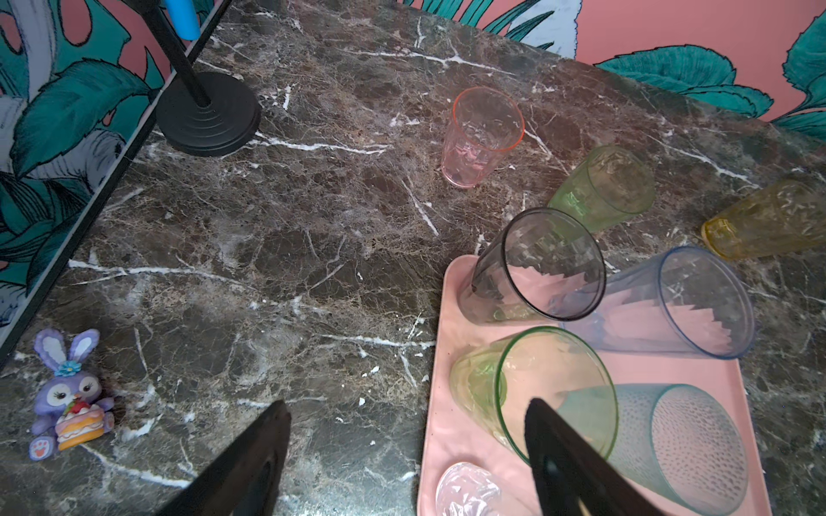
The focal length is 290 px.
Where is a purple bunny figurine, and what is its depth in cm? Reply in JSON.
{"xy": [75, 420], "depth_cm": 22.6}
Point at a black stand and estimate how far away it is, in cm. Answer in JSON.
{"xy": [208, 110], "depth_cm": 35.0}
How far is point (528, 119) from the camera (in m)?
0.457
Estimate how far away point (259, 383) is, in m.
0.286
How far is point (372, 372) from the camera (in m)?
0.305
